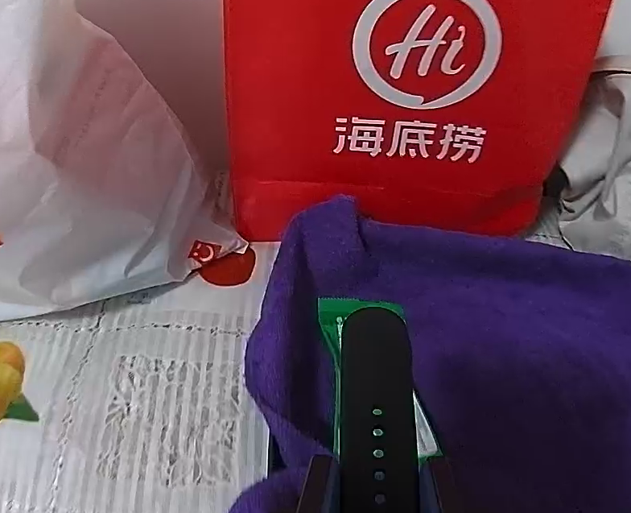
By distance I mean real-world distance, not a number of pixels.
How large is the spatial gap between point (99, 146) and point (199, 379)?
0.460 feet

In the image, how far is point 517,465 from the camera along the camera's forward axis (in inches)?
9.30

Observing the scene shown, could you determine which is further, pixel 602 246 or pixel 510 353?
pixel 602 246

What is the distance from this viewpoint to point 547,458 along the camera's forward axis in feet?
0.78

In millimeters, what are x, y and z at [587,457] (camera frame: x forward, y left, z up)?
(239, -158, -113)

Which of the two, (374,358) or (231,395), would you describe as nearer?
(374,358)

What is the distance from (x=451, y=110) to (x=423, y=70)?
34 mm

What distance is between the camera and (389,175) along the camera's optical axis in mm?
322

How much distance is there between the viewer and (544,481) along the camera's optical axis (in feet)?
0.75

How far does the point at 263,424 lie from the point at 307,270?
99 millimetres

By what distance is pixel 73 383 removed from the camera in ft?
0.86

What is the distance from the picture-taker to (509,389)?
10.76 inches

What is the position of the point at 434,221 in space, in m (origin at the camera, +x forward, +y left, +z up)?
(0.347, -0.084, 0.026)

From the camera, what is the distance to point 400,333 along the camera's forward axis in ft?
0.48

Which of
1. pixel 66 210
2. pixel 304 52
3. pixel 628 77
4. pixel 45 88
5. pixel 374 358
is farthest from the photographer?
pixel 628 77

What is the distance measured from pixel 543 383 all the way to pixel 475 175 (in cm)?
14.6

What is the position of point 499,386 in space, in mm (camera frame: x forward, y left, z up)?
(275, -110, -76)

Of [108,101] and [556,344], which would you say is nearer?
[108,101]

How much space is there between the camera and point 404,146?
1.007 feet

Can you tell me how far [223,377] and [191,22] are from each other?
0.847 ft

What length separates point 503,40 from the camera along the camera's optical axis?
0.26m

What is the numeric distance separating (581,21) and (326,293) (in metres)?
0.24

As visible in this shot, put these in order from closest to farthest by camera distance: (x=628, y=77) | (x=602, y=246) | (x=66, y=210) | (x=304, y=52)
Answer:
(x=66, y=210)
(x=304, y=52)
(x=628, y=77)
(x=602, y=246)
